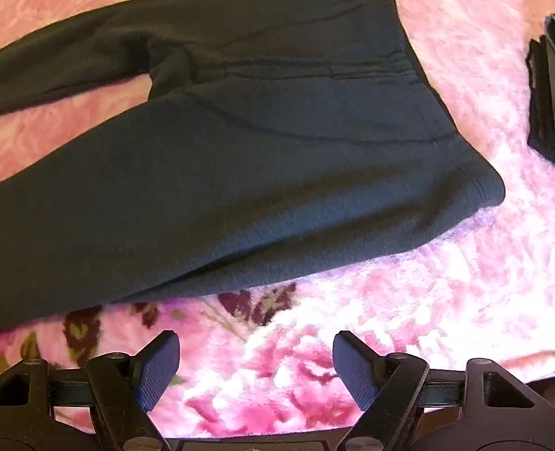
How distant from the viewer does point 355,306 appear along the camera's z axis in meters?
0.337

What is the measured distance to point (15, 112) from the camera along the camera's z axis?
39.0cm

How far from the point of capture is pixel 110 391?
0.072 meters

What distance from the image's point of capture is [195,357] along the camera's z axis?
1.065ft

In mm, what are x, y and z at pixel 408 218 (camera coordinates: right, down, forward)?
(118, -7, 331)

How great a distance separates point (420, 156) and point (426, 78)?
109mm

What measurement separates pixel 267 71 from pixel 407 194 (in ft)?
0.616

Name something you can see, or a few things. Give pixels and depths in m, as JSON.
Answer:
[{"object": "trousers", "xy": [203, 151], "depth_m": 0.345}]

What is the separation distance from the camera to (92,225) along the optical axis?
32.5 centimetres

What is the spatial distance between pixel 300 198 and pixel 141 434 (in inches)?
11.10

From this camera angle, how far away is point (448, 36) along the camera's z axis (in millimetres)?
426

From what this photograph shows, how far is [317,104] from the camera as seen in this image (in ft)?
1.172

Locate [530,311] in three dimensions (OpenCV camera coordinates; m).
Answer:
(0.266, 0.083, 0.326)

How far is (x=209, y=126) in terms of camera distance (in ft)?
1.154

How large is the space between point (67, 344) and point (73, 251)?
3.77 inches
